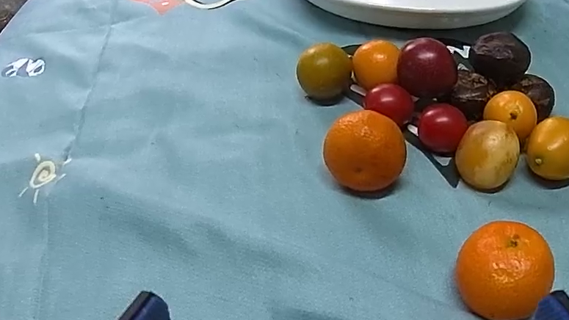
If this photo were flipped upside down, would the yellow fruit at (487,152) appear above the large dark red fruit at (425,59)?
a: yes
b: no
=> a
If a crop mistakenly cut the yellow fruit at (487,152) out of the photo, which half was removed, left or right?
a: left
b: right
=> b
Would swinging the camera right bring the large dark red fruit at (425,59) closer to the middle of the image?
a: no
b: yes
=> b
